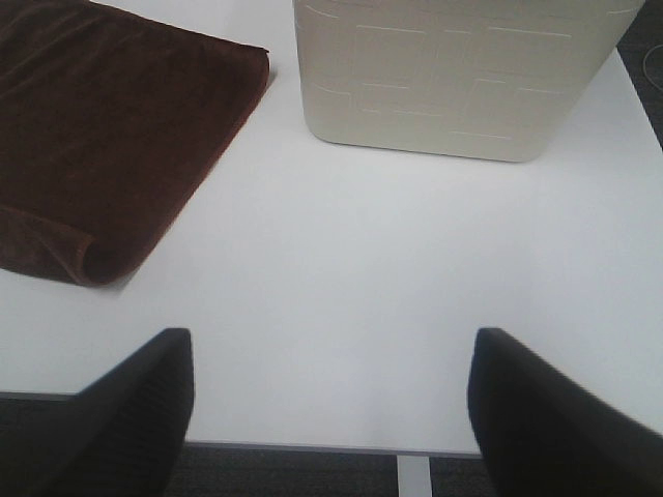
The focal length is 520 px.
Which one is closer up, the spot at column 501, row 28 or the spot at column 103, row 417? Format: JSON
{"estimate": "spot at column 103, row 417"}
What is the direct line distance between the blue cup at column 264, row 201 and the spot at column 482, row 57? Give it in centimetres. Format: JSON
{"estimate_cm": null}
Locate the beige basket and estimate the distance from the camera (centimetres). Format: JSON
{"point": [456, 71], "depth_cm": 34.8}
